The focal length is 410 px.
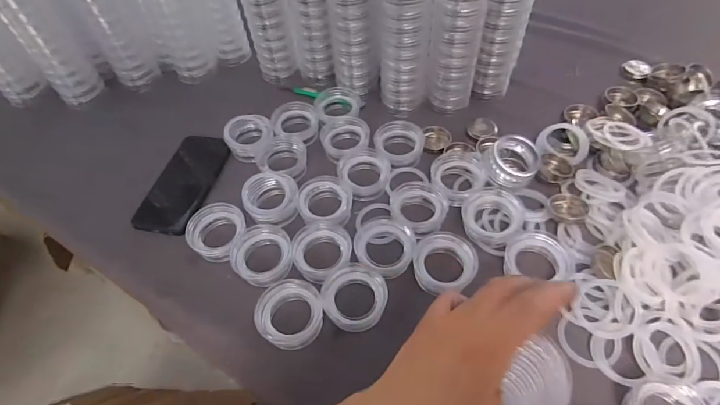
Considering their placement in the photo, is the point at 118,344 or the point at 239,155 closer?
the point at 239,155

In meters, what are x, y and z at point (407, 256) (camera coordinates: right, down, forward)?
(0.054, 0.062, 0.465)

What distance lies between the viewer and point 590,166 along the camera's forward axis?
1.799 ft

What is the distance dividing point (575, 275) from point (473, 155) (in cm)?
19.5

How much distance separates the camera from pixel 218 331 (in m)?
0.449

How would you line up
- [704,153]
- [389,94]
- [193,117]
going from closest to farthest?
[704,153], [389,94], [193,117]

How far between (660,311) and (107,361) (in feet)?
4.287

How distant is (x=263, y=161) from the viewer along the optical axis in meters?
0.567

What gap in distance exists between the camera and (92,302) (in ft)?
4.024

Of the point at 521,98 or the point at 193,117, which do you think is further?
the point at 193,117

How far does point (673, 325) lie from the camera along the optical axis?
0.419m

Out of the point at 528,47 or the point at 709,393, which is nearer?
the point at 709,393

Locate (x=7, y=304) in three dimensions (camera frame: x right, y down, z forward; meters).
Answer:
(-1.084, 0.312, 1.252)

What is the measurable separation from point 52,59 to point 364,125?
495 mm

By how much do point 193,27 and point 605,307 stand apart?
2.292 ft

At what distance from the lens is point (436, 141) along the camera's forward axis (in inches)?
23.43

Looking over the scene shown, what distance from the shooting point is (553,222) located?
1.612 feet

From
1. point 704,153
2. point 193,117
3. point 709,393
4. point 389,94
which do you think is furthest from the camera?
point 193,117

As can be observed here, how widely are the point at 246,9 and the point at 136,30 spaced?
18.9 centimetres

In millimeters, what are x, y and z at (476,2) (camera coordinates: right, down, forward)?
(147, -253, 513)

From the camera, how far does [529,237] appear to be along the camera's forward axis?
0.458m

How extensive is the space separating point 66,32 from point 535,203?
2.388 ft

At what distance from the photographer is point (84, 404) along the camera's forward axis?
76.8 cm
